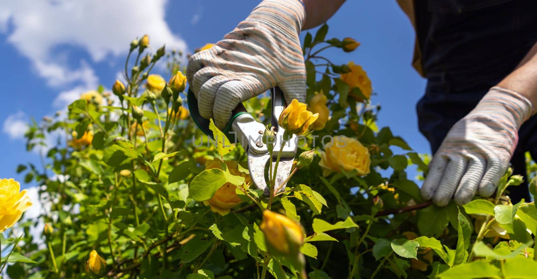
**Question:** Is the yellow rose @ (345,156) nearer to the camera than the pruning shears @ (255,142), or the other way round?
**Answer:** the pruning shears

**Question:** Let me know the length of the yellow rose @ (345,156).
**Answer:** around 7.3 cm

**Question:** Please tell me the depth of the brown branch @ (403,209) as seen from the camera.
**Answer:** around 69.2 cm

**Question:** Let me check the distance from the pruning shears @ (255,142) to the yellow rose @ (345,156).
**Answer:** around 17.1 cm

